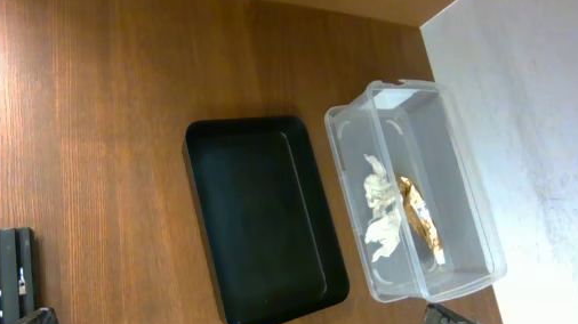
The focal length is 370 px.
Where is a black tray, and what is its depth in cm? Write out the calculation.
Location: (267, 229)
Edges: (237, 120), (290, 319)
Apparent size = √((290 - 237)² + (319 - 120)²) = 206 px
True size ≈ 28.3 cm
Depth = focal length × true size / apparent size = 370 × 28.3 / 206 = 50.8 cm
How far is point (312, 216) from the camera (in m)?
0.556
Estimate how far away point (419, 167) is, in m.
0.667
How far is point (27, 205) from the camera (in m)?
0.409
